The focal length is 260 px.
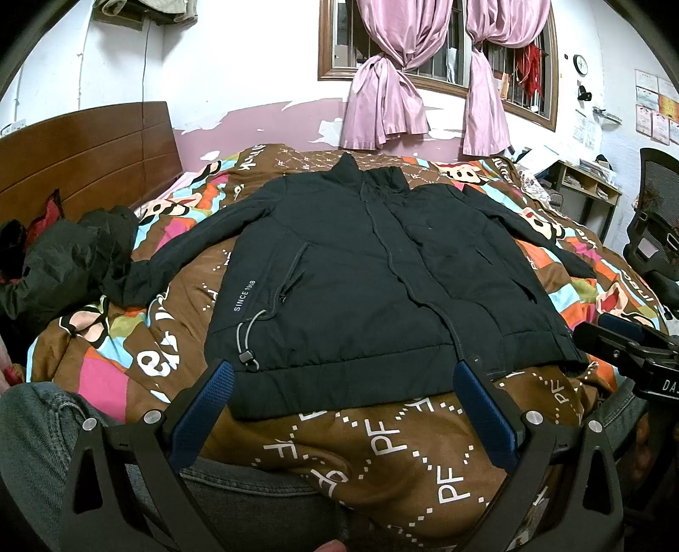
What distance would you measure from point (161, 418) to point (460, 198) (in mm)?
673

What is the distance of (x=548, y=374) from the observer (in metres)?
0.191

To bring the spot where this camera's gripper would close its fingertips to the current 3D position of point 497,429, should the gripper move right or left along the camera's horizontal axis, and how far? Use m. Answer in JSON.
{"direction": "right", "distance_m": 0.051}

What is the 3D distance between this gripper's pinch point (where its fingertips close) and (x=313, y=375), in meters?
0.067

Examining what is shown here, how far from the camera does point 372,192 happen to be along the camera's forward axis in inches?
24.73

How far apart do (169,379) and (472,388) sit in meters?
0.285

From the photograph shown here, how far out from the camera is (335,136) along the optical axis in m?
1.293

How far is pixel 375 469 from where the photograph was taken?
14.7 cm

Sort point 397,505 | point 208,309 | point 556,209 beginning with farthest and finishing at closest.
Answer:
point 556,209 → point 208,309 → point 397,505

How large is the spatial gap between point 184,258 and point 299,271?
24.4 centimetres

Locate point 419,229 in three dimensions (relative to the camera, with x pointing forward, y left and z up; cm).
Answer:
(46.5, -14.6, 10.8)

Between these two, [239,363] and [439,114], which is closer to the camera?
[239,363]

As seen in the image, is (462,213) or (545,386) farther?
(462,213)

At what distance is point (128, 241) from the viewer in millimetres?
467

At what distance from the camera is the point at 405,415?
0.570 feet

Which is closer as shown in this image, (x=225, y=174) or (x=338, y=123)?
(x=225, y=174)

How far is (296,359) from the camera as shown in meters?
0.192

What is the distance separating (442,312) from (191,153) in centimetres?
162.3

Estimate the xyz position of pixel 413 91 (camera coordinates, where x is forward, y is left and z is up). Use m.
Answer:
(1.113, -0.404, 1.087)

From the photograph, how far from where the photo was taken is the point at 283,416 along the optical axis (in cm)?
17.9

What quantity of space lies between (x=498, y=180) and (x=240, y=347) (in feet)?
4.636

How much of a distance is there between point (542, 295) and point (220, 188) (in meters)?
1.011

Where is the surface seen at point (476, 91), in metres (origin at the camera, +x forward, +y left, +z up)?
(1.074, -0.813, 1.177)

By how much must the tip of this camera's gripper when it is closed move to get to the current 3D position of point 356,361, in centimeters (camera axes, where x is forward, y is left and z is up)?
(5.7, -1.1, -2.1)

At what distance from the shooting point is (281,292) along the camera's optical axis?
242 mm

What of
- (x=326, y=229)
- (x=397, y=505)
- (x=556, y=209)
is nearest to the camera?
(x=397, y=505)

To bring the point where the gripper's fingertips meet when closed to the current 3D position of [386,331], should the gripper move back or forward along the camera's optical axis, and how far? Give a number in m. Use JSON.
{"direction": "forward", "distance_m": 0.068}
